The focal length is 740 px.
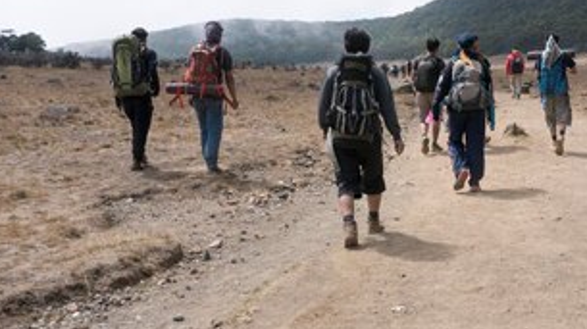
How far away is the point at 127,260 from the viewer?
7.75 metres

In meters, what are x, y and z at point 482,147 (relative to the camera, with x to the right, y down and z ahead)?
(2.62, -0.23, 10.03)

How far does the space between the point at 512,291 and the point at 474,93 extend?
437 centimetres

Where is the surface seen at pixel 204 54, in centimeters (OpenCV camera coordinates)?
(-134, -170, 1154)

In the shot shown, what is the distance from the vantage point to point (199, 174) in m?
12.4

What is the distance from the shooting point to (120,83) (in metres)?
12.5

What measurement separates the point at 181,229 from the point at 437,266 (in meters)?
3.81

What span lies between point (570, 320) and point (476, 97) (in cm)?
494

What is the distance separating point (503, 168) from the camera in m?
11.8

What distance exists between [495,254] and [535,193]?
10.2 feet

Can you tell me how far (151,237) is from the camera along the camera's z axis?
8.57 metres

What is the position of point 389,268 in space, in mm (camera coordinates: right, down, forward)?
(884, 943, 6751)

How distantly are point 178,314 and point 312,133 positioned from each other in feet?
40.6

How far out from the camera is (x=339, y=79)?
772 cm

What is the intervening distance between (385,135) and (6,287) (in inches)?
513

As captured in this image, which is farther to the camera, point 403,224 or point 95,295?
point 403,224

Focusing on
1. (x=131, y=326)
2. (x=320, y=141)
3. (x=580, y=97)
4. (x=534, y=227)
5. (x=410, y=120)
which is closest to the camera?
(x=131, y=326)

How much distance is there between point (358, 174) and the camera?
311 inches

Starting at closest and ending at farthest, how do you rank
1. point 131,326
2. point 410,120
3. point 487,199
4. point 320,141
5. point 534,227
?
point 131,326, point 534,227, point 487,199, point 320,141, point 410,120

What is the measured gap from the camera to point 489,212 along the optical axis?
8.65 meters

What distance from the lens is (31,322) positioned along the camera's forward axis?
6.56 metres

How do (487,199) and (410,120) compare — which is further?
(410,120)

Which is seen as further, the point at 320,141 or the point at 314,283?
the point at 320,141
